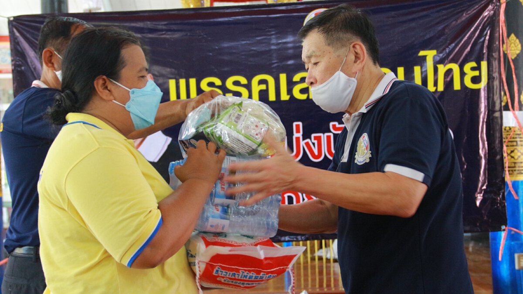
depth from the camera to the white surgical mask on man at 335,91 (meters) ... 2.2
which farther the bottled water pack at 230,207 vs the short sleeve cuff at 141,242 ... bottled water pack
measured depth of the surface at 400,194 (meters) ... 1.8
